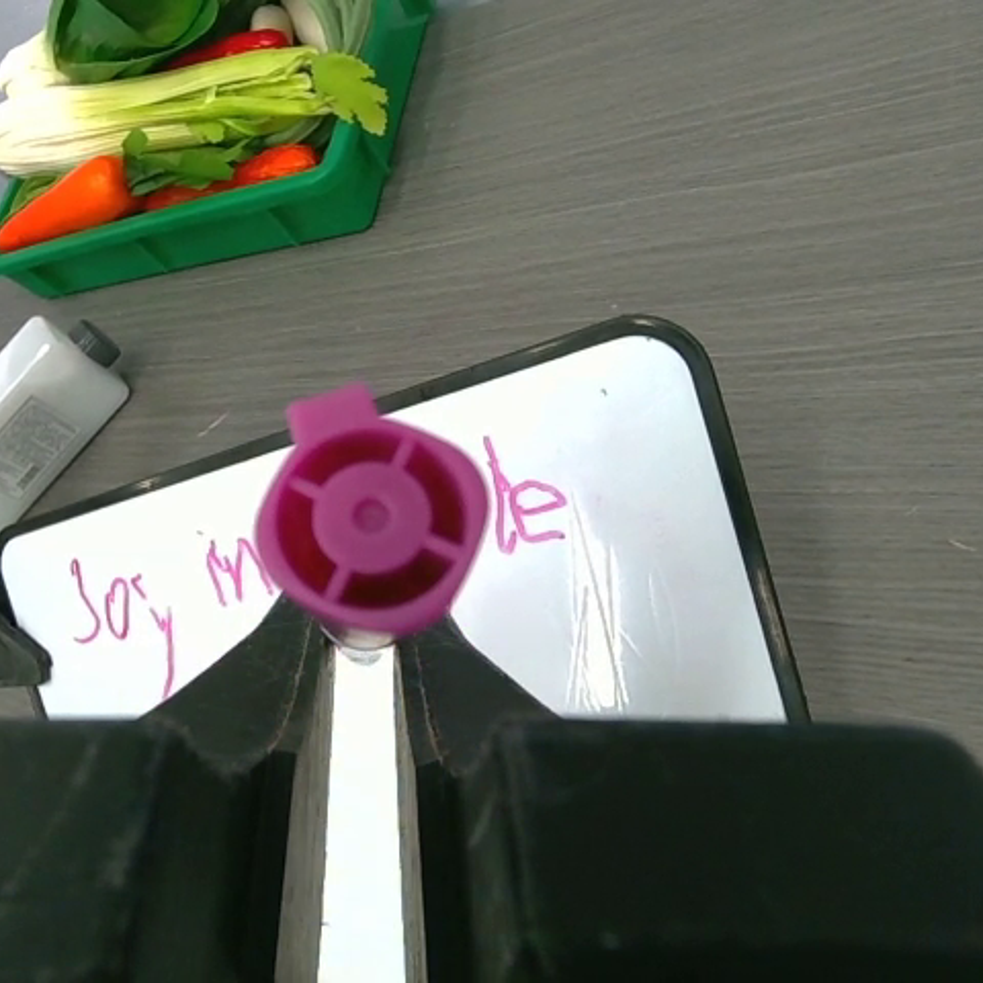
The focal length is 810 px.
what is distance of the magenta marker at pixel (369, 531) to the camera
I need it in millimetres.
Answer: Around 60 mm.
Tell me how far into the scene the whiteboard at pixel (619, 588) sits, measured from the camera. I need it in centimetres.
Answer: I'd estimate 23.0 cm.
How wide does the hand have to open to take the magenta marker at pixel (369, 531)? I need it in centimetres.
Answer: Something like 1.6 cm.
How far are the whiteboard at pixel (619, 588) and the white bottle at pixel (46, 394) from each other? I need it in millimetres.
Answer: approx 426 mm
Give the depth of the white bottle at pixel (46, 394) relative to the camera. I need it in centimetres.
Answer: 52.8 cm, roughly.
